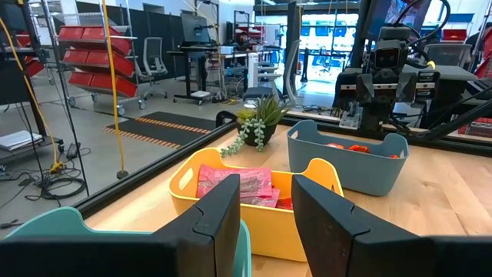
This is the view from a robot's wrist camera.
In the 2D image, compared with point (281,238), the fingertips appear higher.
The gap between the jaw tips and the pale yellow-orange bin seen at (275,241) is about 18.5 centimetres.
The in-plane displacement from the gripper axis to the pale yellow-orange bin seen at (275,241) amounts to 1.9 centimetres to the right and 13.9 centimetres down.
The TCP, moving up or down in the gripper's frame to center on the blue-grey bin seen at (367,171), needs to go 12.7 centimetres down.
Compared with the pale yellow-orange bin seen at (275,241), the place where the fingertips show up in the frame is higher.
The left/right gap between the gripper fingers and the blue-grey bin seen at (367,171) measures 18.1 centimetres to the right.
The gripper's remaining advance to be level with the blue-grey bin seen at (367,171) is 26.2 centimetres.
